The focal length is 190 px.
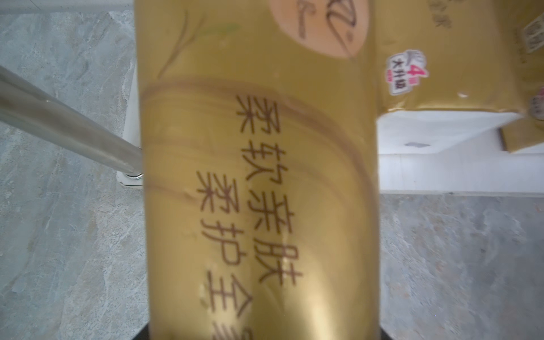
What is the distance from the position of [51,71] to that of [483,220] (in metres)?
0.597

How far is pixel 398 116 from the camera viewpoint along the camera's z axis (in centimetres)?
11.1

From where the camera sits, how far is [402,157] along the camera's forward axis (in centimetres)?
17.0

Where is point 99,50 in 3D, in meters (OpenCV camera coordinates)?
(-0.247, -0.175, 0.282)

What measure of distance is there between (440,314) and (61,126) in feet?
1.169

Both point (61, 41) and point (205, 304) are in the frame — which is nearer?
point (205, 304)

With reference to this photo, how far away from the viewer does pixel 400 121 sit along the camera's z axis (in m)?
0.116

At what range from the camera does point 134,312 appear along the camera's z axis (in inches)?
8.29

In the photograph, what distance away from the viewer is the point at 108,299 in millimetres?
214

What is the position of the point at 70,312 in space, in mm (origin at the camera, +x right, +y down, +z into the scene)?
(-218, 143, 212)

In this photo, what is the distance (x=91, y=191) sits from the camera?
0.239 meters

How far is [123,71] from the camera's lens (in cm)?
27.4

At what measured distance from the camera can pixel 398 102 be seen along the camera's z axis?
0.108 meters

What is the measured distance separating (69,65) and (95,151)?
0.266 metres

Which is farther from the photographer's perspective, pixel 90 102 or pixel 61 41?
pixel 61 41

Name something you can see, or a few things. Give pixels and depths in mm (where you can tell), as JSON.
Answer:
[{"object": "metal leg", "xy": [67, 126], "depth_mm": 108}, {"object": "gold-brown tissue pack", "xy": [259, 176]}]

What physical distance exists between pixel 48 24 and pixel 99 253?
34.3cm
